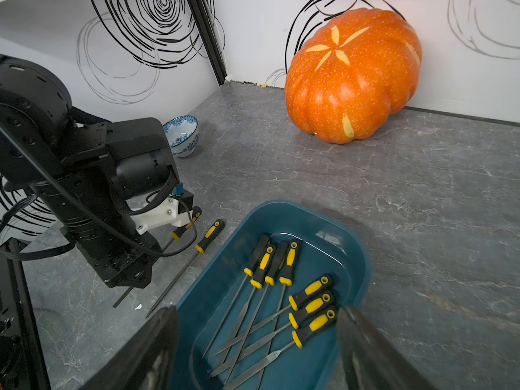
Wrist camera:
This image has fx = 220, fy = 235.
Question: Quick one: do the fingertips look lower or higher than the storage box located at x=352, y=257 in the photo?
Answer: Lower

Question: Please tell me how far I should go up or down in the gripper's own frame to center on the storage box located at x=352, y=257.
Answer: Down by 102 mm

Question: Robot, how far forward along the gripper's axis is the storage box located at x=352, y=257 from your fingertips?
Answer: 147 mm

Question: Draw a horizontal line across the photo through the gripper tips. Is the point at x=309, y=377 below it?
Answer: Yes

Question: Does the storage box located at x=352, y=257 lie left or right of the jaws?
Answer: Right

